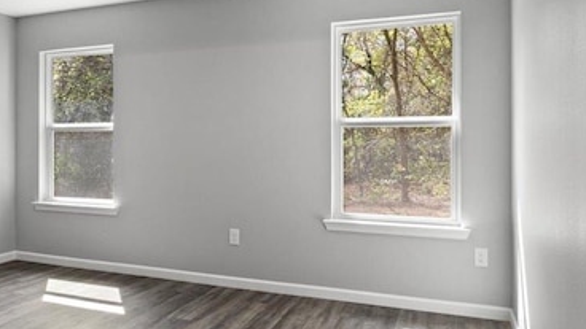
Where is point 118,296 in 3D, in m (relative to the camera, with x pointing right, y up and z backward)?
(-1.38, -1.04, -3.94)

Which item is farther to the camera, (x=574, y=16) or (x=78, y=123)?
(x=78, y=123)

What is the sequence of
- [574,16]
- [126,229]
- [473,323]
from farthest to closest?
[126,229]
[473,323]
[574,16]

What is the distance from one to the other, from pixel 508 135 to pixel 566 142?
5.96 ft

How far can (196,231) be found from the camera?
14.5 feet

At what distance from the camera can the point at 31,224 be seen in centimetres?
498

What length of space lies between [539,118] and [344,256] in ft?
6.25

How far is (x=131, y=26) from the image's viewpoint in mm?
4519

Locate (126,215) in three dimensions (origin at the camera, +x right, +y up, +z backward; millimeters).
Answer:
(-1547, -476, -4617)

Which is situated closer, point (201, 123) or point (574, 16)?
point (574, 16)

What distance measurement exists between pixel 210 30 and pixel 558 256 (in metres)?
3.10

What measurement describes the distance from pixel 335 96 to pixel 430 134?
0.75m

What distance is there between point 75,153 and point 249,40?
7.07 feet

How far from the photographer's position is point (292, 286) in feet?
13.7

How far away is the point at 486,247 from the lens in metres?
3.83

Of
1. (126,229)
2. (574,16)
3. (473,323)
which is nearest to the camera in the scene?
(574,16)

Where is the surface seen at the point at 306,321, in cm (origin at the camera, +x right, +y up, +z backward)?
(7, -106, -358)

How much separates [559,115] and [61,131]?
4.39 meters

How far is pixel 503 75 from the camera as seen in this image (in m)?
3.74

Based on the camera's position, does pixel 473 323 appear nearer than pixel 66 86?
Yes

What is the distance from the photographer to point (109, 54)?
186 inches

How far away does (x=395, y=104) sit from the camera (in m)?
4.02

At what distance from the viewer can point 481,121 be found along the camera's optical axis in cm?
381
